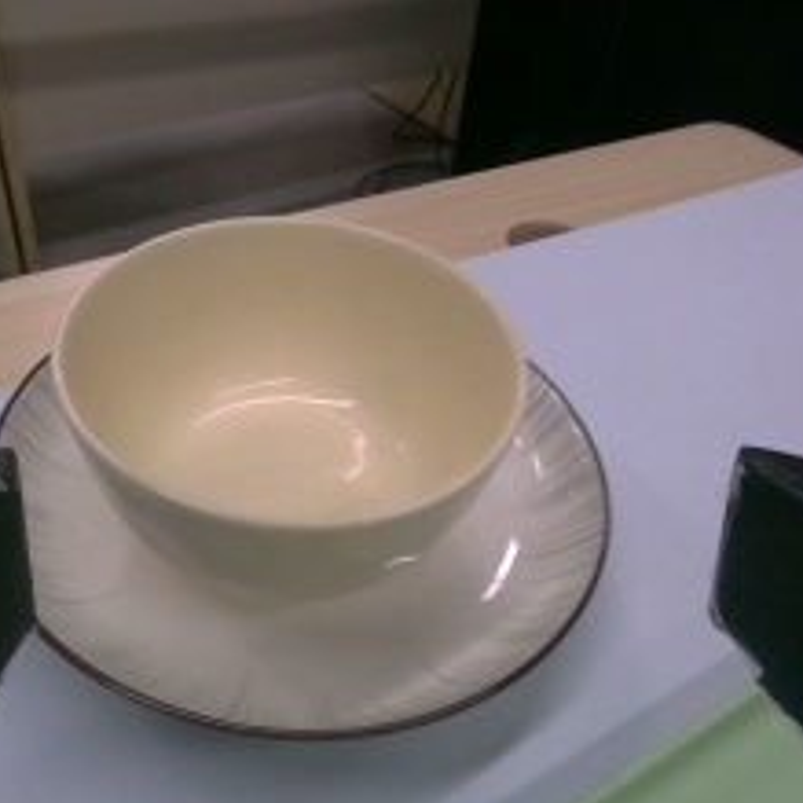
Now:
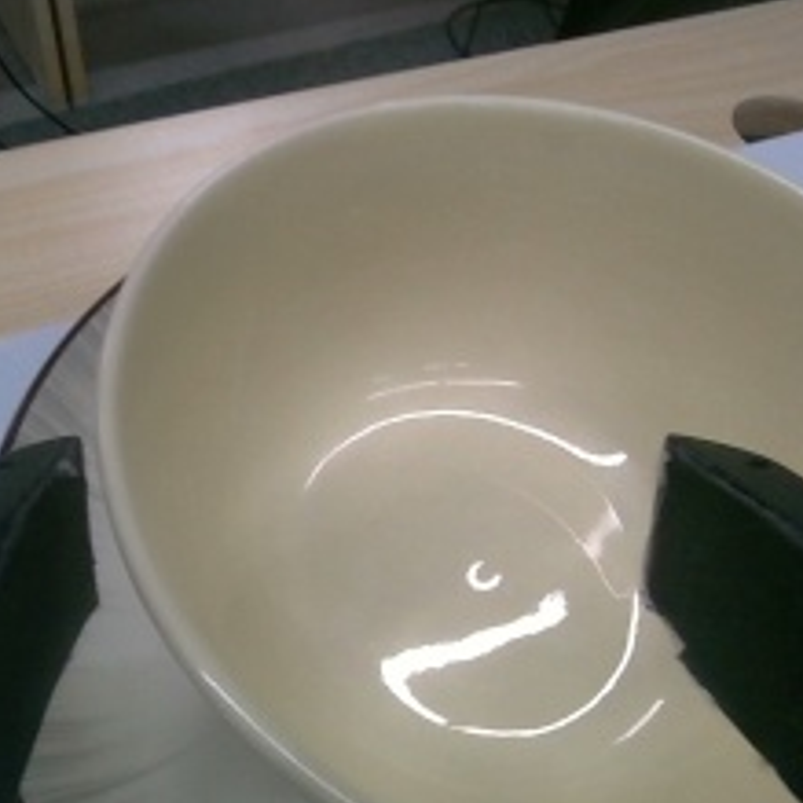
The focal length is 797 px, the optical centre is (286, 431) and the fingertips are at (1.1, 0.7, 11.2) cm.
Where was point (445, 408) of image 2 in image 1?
[260, 392]
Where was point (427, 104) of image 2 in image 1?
[229, 216]
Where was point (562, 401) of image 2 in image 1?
[332, 384]
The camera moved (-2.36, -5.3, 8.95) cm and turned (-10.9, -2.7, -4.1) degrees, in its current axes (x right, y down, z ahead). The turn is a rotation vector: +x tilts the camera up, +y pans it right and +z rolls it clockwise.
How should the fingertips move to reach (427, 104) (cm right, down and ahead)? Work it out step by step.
Same point in image 1: (229, 216)
Lens distortion: small
With the camera's turn undone = (229, 216) rotated by (10.9, 2.7, 4.1) degrees = (286, 41)
Disparity in x = 286 - 427 = -141 px
Pixels from centre = 286 - 286 = 0 px
Depth = (focal length · move right - pixels from centre · move ahead) / disparity = (797 · (-2.36) - 0 · 8.95) / (-141) = (-1880.92 - 0) / (-141) = -1880.92 / (-141) = 13.3 cm
Right of the camera = (x - centre x) · depth / focal length = (427 - 286) · 13.3 / 797 = 2.4 cm
Down from the camera = (y - centre y) · depth / focal length = (104 - 431) · 13.3 / 797 = -5.5 cm
Offset = (right, down, depth) - fingertips = (2.4, -5.5, 13.3) - (1.1, 0.7, 11.2) = (1.3, -6.2, 2.1) cm
Between the fingers? no
